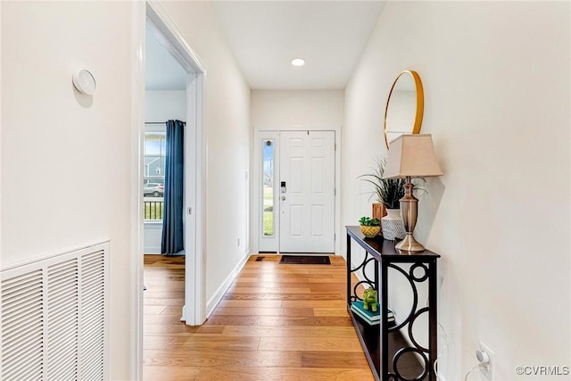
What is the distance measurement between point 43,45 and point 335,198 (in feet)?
13.1

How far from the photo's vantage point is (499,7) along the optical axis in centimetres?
106

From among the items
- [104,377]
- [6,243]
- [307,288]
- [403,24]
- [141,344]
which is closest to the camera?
[6,243]

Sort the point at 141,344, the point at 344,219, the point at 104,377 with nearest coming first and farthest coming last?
the point at 104,377
the point at 141,344
the point at 344,219

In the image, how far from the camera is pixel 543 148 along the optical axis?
0.87m

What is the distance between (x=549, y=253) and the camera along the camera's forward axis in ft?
2.81

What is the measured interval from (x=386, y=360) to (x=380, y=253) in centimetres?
53

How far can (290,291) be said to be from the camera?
9.59 ft

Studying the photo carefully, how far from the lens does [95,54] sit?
1058mm

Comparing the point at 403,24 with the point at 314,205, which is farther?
the point at 314,205

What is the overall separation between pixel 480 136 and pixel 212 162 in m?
1.97

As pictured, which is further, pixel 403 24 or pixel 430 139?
pixel 403 24

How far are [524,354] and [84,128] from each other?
1.70 meters

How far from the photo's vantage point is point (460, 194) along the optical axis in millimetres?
1308

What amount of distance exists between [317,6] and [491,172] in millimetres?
2089

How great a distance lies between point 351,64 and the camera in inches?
141

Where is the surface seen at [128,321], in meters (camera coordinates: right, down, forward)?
(-0.70, 0.58, 1.27)

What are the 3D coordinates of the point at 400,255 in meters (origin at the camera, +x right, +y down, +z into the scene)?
(0.58, 0.33, 1.43)

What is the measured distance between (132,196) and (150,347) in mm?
1200

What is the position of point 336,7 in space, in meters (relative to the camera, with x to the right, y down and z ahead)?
(0.44, -1.58, 2.46)

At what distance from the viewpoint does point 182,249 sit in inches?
181

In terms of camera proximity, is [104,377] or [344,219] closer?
[104,377]

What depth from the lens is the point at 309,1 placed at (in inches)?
93.8
